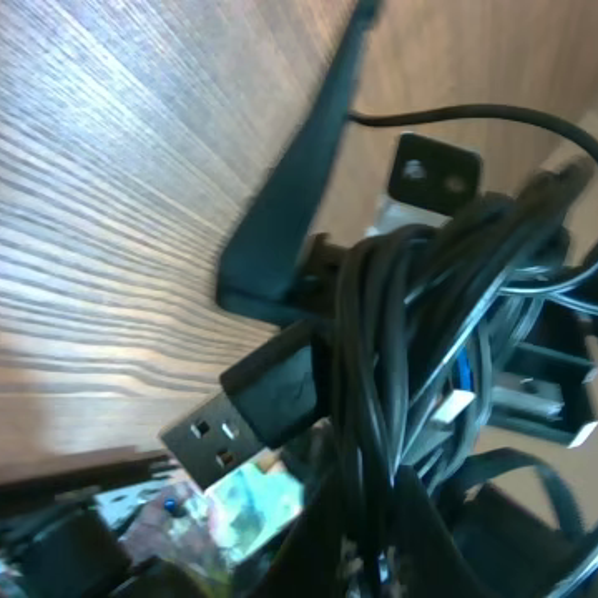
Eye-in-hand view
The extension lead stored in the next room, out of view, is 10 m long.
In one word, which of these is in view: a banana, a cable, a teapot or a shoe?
Cable
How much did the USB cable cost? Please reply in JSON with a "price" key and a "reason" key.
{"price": null, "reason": "The photo doesn't show what the cable cost, so I can't tell."}
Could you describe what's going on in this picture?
A bundle of black cables is gathered in front of a brown wood-grain surface, with a USB plug sticking out of it. More dark items and something colourful are blurred along the bottom. A few black and metallic parts can be seen behind the cables on the right.
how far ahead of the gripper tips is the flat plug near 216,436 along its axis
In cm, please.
3.8
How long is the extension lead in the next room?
The extension lead in the next room is 10 m long.
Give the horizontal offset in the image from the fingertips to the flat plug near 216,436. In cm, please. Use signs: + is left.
4.0
